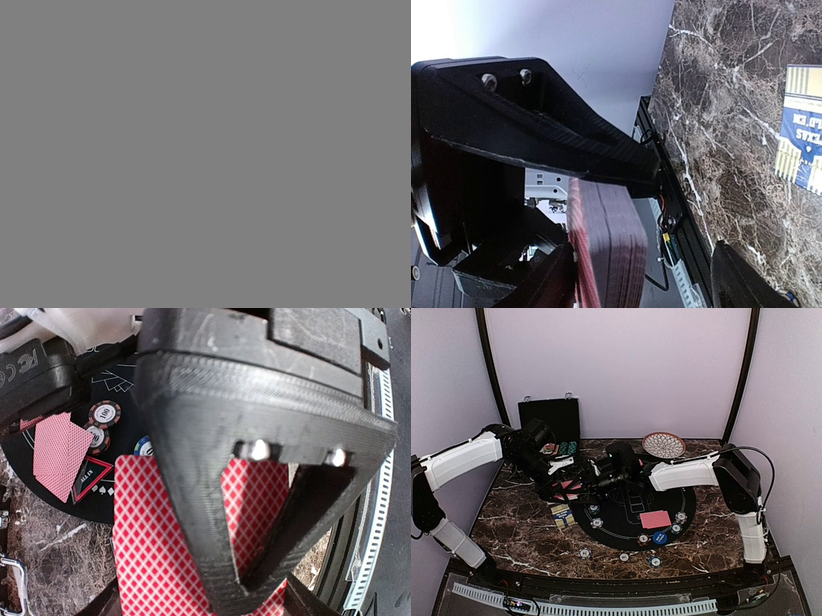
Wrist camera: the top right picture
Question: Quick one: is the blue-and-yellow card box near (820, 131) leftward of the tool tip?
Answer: No

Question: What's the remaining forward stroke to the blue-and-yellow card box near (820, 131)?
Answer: 0.073 metres more.

